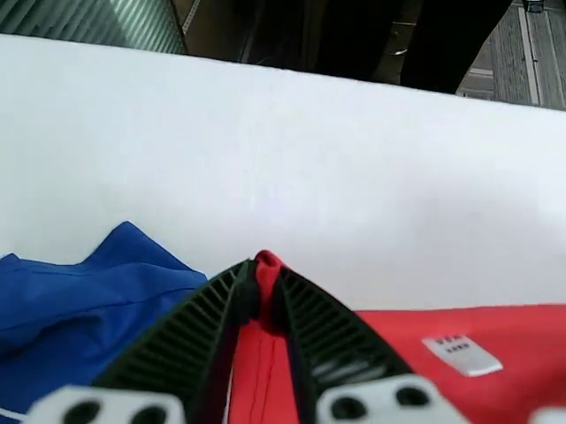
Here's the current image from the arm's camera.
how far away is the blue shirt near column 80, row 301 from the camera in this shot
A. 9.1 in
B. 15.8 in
A. 9.1 in

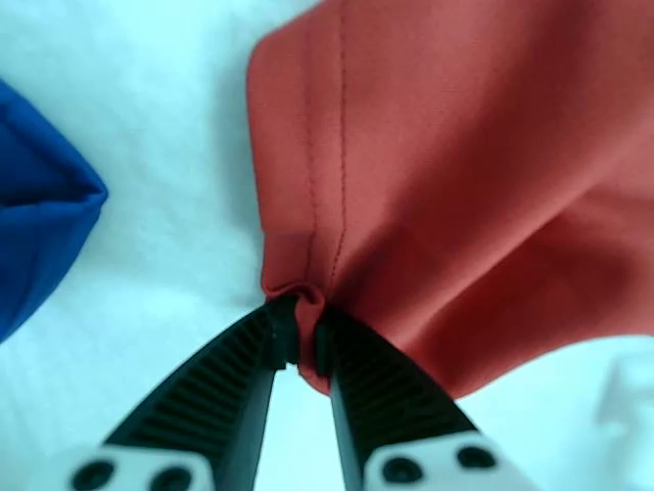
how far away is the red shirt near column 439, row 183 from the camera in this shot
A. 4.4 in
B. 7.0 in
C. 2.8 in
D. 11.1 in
A. 4.4 in

